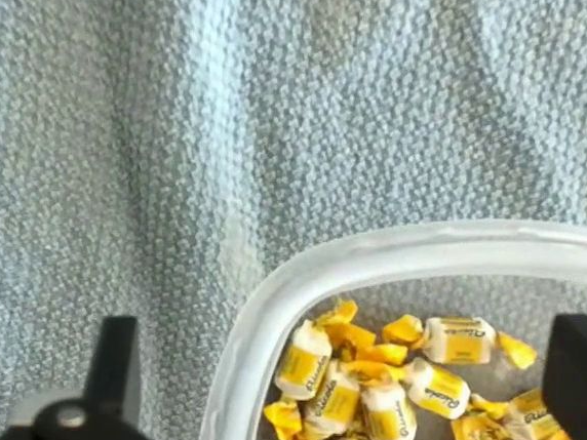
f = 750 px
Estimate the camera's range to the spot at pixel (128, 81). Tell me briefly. From the viewpoint of this photo, the spot at pixel (128, 81) is 247 millimetres away.
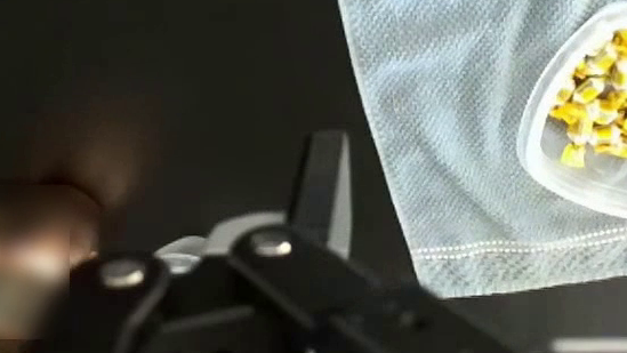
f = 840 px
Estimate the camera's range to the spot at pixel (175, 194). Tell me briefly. From the viewpoint of this photo, the spot at pixel (175, 194) is 735 millimetres away.
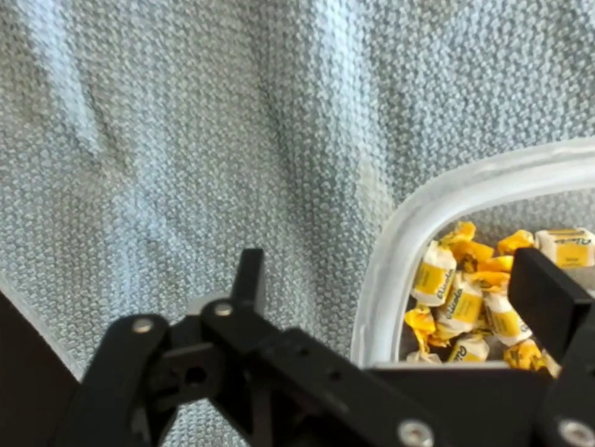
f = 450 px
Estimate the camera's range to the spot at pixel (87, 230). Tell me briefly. From the viewpoint of this photo, the spot at pixel (87, 230) is 209 millimetres away.
